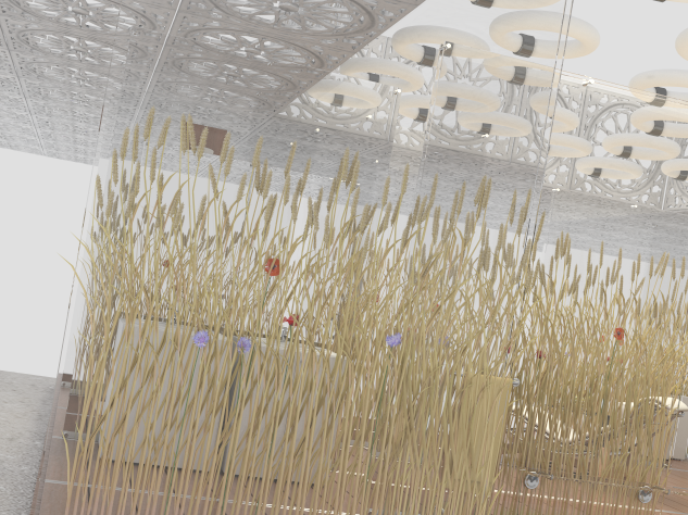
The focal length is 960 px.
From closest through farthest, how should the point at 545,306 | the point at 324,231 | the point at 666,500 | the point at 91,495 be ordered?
the point at 91,495 < the point at 324,231 < the point at 545,306 < the point at 666,500

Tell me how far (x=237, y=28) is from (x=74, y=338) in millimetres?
1321

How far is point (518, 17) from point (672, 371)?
102 inches

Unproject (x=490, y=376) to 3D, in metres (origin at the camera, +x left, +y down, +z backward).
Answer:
(-0.61, 0.49, -3.98)

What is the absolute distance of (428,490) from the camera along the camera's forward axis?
3.91 meters

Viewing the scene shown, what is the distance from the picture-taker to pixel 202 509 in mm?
3662

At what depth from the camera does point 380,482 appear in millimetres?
3851

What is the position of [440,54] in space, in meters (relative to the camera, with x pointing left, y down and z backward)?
(-0.39, -0.82, -3.92)

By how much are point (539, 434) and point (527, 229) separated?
180cm

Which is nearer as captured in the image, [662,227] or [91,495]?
[91,495]

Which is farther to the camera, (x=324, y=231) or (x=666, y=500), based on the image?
(x=666, y=500)

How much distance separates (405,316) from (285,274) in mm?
524

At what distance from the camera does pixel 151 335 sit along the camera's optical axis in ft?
11.9

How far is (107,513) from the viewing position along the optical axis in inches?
140

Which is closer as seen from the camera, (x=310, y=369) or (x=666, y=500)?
(x=310, y=369)

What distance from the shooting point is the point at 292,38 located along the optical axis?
12.3 feet

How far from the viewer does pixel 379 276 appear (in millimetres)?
3852

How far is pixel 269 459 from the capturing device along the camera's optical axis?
373 cm

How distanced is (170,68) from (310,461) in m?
1.60

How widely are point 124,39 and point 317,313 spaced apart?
126cm

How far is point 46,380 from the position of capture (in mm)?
9846

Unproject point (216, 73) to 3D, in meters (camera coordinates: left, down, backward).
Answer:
(0.48, -0.70, -3.68)

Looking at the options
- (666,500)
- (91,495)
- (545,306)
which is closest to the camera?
(91,495)
